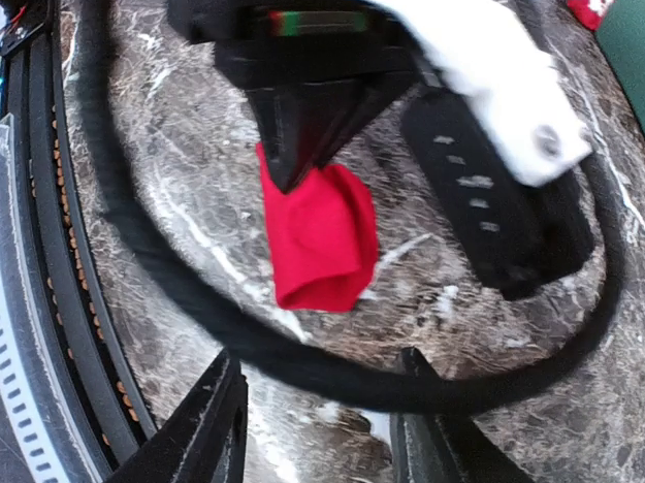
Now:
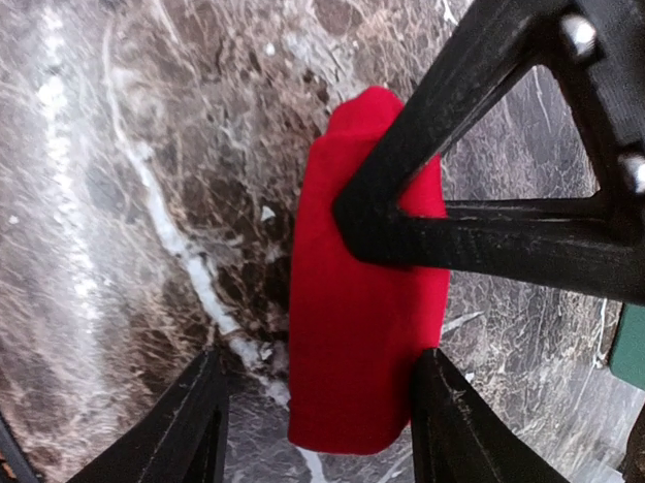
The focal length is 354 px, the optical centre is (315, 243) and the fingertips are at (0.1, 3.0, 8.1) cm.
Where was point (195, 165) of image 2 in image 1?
[207, 205]
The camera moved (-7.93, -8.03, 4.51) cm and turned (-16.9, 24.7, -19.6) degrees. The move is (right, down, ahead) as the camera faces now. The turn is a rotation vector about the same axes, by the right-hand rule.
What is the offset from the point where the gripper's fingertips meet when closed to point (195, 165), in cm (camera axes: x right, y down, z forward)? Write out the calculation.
Same point in image 1: (207, 205)
Lens distortion: small
Without the rotation = (207, 205) rotated by (16.9, -24.7, 19.6) degrees = (28, -19)
Parallax in y = -19 - 165 = -184 px
Pixels from centre = -19 - 243 = -262 px
Depth = (focal length * move down - pixels from centre * move ahead) / parallax = (354 * (-8.03) - (-262) * 4.51) / (-184) = (-2842.62 - (-1181.62)) / (-184) = -1661 / (-184) = 9.0 cm
Right of the camera: about -3.2 cm
Down from the camera: about -2.1 cm
Offset = (right, down, depth) - fingertips = (-3.2, -2.1, 9.0) - (0.1, 3.0, 8.1) = (-3.3, -5.1, 0.9) cm
If I closed now, would that point be between the fingertips? no
